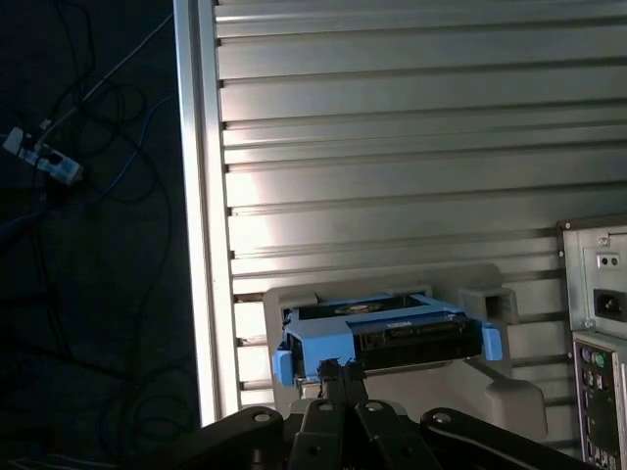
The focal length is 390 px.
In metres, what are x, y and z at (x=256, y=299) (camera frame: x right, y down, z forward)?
(-0.053, 0.054, 0.356)

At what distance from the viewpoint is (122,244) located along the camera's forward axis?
3.810 feet

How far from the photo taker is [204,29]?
0.358 meters

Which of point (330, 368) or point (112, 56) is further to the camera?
point (112, 56)

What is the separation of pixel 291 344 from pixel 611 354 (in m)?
0.266

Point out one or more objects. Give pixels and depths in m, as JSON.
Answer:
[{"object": "power strip", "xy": [44, 157], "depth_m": 1.131}, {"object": "grey holder", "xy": [510, 393], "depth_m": 0.214}]

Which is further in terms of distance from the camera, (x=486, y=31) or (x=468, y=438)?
(x=486, y=31)

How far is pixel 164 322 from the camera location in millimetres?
1158

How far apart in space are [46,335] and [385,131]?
122.0 cm

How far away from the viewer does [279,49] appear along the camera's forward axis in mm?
362

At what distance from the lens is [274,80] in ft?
1.185

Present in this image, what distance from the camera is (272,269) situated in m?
0.355

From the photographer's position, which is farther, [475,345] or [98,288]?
[98,288]

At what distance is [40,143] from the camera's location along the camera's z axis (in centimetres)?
114.1

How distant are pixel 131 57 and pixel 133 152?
29.9cm

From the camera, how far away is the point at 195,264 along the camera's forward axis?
1.158 ft

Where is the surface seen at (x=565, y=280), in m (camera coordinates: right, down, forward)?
(0.237, 0.038, 0.360)

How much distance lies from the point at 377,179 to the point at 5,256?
4.093 feet
